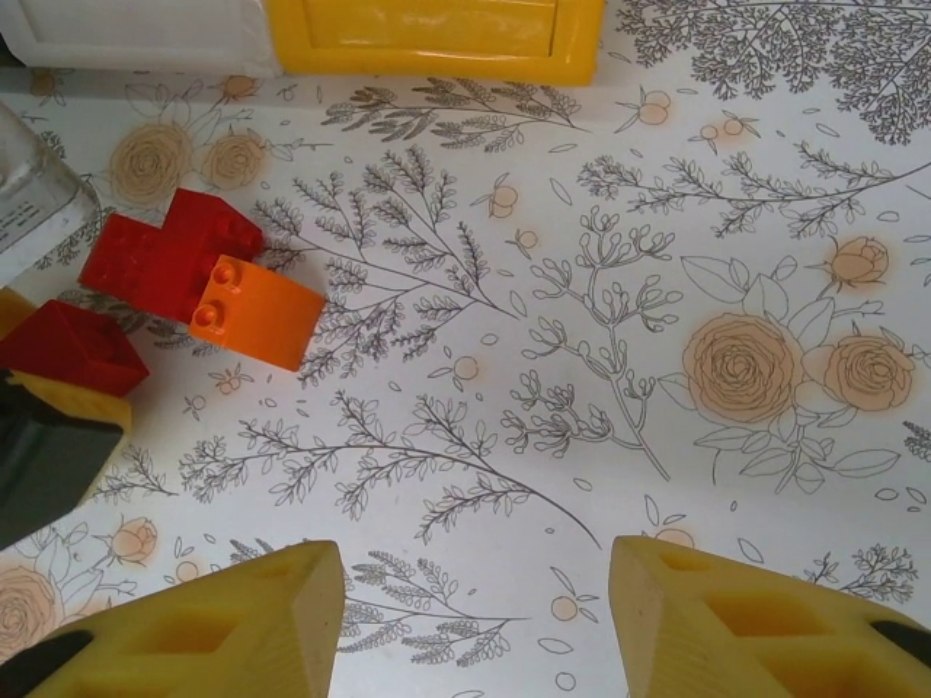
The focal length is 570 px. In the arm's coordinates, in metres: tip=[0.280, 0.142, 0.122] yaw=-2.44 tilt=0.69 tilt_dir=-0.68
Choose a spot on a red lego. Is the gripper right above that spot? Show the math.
Red lego: pixel (73, 345)
Spot straight below the gripper: (524, 523)
Offset right in the image ≈ -0.158 m
Offset up in the image ≈ 0.065 m
Image right, in the arm's axes = (cos(yaw), sin(yaw)) = (cos(-2.44), sin(-2.44)) = (-0.764, -0.645)
Image up, in the arm's axes = (-sin(yaw), cos(yaw)) = (0.645, -0.764)
Move = offset right * image right + offset up * image up = -0.158 * (-0.764, -0.645) + 0.065 * (0.645, -0.764) = (0.163, 0.052) m
Goal = tip + move = (0.280, 0.142) + (0.163, 0.052) = (0.443, 0.194) m
Distance to move = sqrt(0.163^2 + 0.052^2) = 0.171 m
Lined up (within 0.02 m)? 0.171 >= 0.02, so no
